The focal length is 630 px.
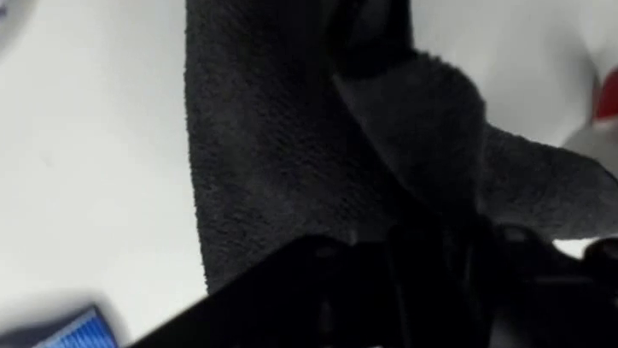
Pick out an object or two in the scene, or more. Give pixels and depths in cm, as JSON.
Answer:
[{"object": "bench", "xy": [66, 197], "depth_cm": 36.8}, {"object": "black napkin", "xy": [263, 85], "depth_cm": 17.1}]

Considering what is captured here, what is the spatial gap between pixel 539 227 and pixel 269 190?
0.087 metres

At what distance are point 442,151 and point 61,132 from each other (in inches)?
10.47

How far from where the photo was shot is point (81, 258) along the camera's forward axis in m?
0.382

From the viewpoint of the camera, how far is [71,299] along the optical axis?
391 millimetres

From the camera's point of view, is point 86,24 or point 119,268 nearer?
point 86,24

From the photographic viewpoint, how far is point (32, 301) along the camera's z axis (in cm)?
38.9

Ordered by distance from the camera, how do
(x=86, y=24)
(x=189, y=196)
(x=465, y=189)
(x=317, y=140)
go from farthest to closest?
(x=189, y=196) > (x=86, y=24) > (x=317, y=140) > (x=465, y=189)

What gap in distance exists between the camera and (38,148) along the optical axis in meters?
0.357

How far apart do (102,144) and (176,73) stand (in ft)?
0.198

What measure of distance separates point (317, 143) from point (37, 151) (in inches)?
9.66

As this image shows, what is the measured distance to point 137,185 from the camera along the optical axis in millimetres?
370

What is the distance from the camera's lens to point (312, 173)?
170 millimetres

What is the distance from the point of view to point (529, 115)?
37.8 cm

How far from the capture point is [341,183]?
0.168 meters

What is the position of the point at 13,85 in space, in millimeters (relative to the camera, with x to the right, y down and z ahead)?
(-163, -49, 344)

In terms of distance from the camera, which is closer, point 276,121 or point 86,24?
point 276,121

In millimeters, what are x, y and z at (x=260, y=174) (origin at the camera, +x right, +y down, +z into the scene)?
(-13, 0, 175)
